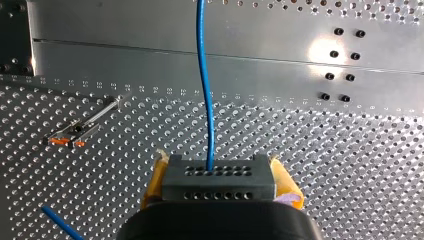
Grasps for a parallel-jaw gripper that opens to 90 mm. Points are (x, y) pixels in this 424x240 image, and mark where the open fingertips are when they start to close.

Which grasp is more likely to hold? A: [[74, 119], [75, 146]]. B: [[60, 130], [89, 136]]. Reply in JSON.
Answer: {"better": "A", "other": "too_narrow"}

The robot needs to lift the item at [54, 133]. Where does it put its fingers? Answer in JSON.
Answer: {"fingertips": [[72, 154], [76, 108]]}

